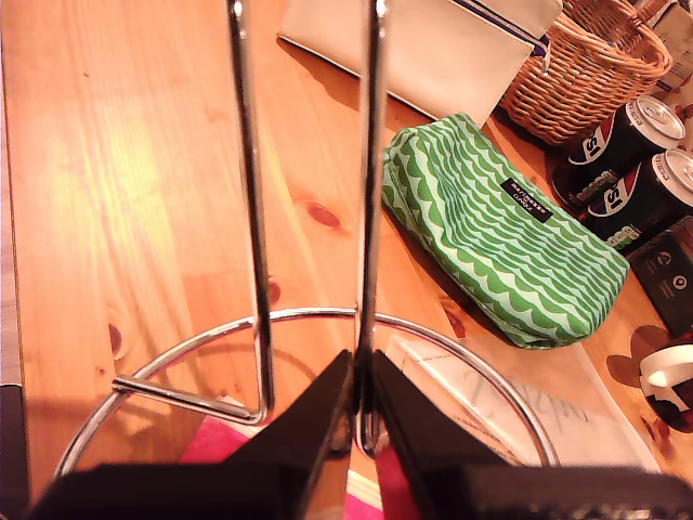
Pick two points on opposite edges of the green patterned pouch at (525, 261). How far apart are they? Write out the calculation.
Actual size ≈ 21.0 cm
Opposite edges: (393, 141), (598, 327)
Apparent size = √((598 - 393)² + (327 - 141)²) = 277 px
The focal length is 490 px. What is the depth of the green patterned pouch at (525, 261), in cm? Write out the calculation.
Distance from the camera = focal length × actual size / apparent size = 490 × 21.0 / 277 = 37.1 cm
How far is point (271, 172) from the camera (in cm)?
38.7
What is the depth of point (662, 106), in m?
0.455
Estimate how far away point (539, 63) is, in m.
0.482
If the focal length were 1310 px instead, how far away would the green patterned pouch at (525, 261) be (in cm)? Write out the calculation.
Distance from the camera = focal length × actual size / apparent size = 1310 × 21.0 / 277 = 99.3 cm
